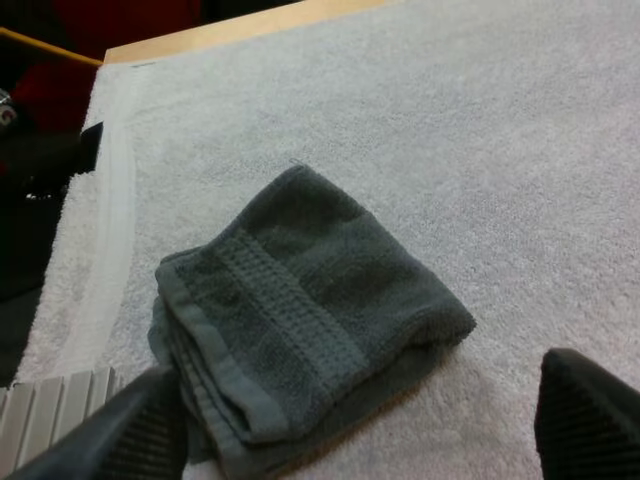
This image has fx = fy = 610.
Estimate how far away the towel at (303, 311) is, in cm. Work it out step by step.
Physical span ≈ 13.8 cm
Edge pixels: (187, 397), (397, 242)
Span in pixels = √((397 − 187)² + (397 − 242)²) = 261 px
Distance = focal length × physical span / span in pixels = 610 × 13.8 / 261 = 32.3 cm
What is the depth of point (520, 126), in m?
0.461
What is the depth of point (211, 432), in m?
0.290
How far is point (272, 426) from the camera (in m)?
0.278
